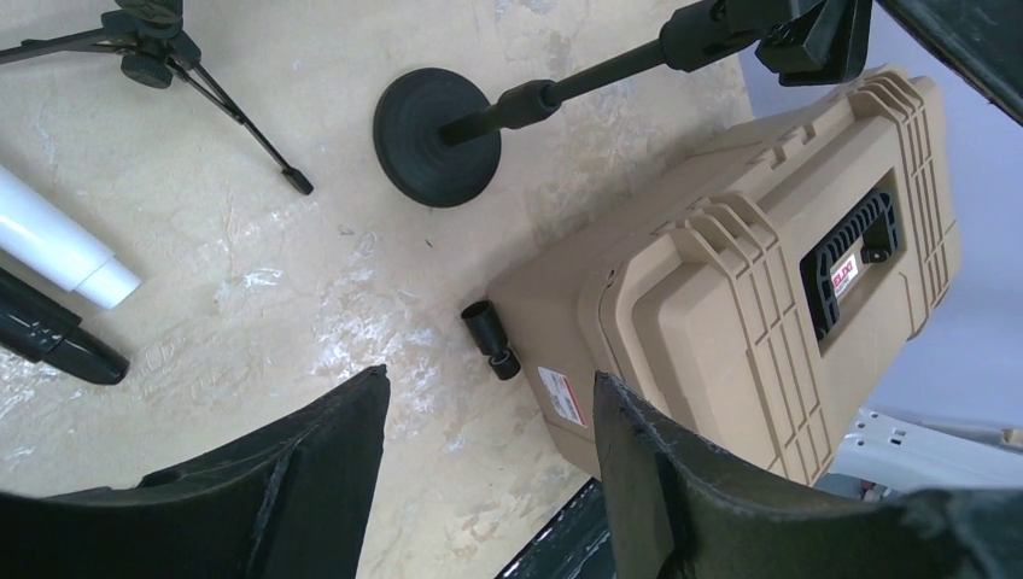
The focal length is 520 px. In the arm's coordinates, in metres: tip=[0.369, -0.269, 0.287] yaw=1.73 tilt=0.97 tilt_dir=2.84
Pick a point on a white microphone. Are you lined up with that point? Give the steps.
White microphone: pixel (44, 238)
Where the gripper would land if lowered vertically: (297, 323)
Offset right in the picture ≈ -0.133 m
Offset up in the picture ≈ 0.050 m
Picture right, in the arm's axes = (cos(yaw), sin(yaw)) = (cos(1.73), sin(1.73)) = (-0.159, 0.987)
Picture up, in the arm's axes = (-sin(yaw), cos(yaw)) = (-0.987, -0.159)
Move = offset right × picture right + offset up × picture up = -0.133 × (-0.159, 0.987) + 0.050 × (-0.987, -0.159) = (-0.028, -0.139) m
Goal = tip + move = (0.369, -0.269) + (-0.028, -0.139) = (0.341, -0.408) m
Length of the move = √((-0.028)² + (-0.139)²) = 0.142 m
Lined up (within 0.02 m)? 0.142 ≥ 0.02, so no
